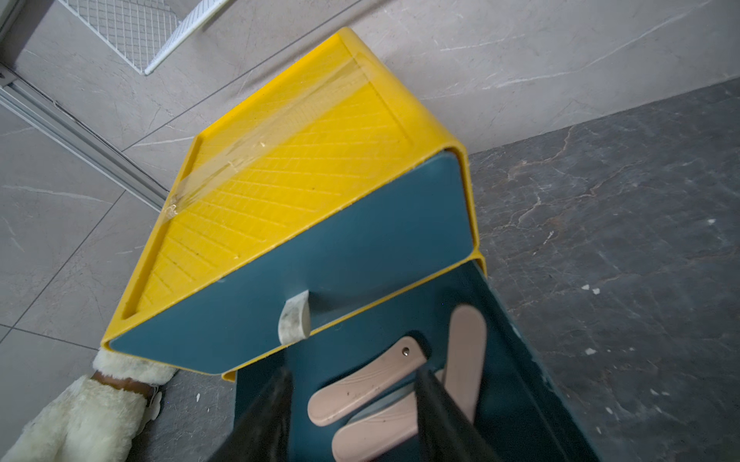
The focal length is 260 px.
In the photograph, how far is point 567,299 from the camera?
23.9cm

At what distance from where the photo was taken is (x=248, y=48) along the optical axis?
336mm

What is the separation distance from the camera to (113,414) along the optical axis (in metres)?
0.339

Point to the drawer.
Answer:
(516,360)

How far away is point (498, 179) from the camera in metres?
0.341

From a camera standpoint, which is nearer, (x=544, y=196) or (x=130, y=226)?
(x=544, y=196)

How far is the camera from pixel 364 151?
112mm

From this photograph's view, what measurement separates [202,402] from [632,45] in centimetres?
66.2

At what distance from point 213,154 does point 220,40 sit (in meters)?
0.220

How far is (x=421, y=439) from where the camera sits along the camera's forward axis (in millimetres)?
84

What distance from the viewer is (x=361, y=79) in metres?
0.152

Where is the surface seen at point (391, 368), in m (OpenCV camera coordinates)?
(0.031, 0.112, 0.228)

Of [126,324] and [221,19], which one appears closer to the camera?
[126,324]

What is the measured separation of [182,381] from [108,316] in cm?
20.8

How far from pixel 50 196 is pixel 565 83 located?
789 mm

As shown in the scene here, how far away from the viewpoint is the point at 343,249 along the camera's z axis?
11.3cm

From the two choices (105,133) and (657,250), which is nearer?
(657,250)

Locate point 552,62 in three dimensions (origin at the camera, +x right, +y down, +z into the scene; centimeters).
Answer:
(23.0, -18.5, 30.3)
